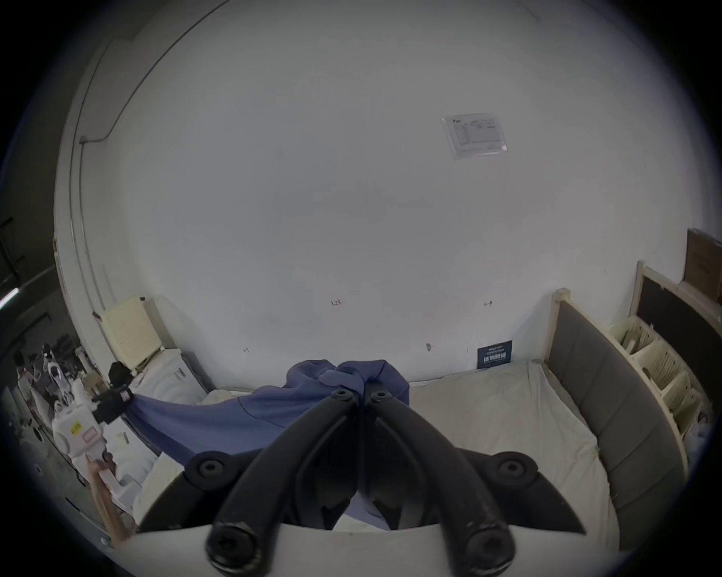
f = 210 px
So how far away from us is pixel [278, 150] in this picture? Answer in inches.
26 inches

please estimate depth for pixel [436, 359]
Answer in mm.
894 millimeters

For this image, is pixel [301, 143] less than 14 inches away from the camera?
no

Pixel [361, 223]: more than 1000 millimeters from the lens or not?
no

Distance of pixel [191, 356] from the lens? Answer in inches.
50 inches

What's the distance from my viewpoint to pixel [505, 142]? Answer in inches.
21 inches

